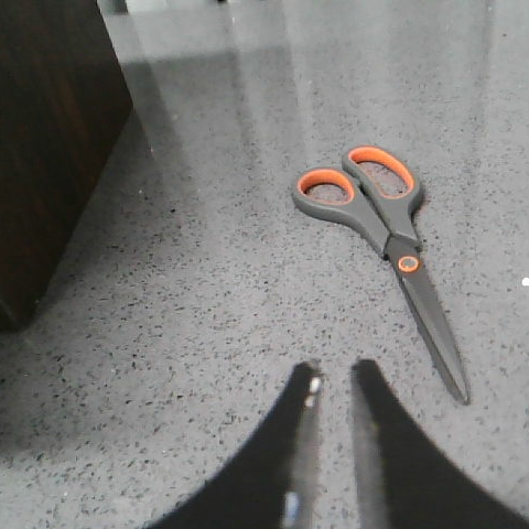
### how far left-right is the scissors seen at (379, 237) relative to the hand
[centimetres] Round it. Just the number. Use signs: + is right.
3

### Estimate the distance from the camera to the scissors seen at (379, 237). [centimetres] Round it. Just the number.
31

